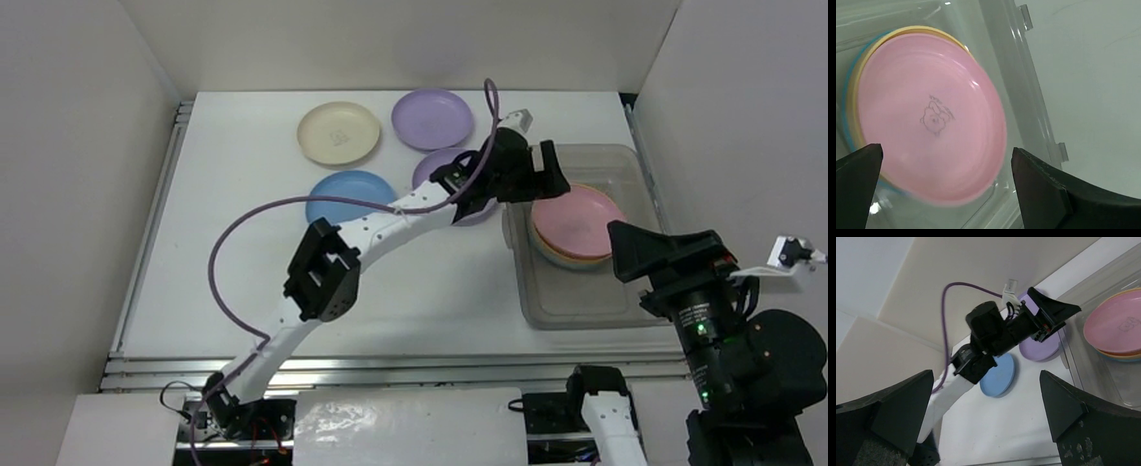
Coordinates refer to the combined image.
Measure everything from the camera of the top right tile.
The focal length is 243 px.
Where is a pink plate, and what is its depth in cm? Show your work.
Location: (930, 116)
Endpoints: (893, 37), (971, 200)
Span in the image = √((971 − 893)² + (200 − 37)²) = 181 px
Real span ≈ 19.7 cm
Distance from the camera = focal length × real span ÷ span in the image = 243 × 19.7 ÷ 181 = 26.4 cm
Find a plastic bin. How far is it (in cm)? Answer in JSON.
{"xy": [1016, 68], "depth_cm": 45.7}
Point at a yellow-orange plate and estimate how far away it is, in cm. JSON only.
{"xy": [918, 31], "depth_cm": 27.2}
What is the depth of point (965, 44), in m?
0.372
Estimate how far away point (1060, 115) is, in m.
0.463
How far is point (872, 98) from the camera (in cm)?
23.9
